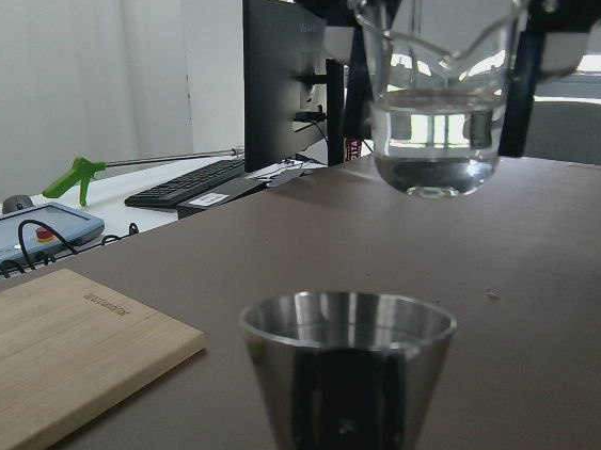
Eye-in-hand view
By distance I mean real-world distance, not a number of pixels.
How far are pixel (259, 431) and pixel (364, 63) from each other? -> 28.9 centimeters
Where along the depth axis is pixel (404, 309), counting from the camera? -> 18.4 centimeters
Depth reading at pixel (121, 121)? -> 252.6 centimeters
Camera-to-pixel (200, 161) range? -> 160.3 centimeters
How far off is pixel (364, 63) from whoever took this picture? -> 16.4 centimeters
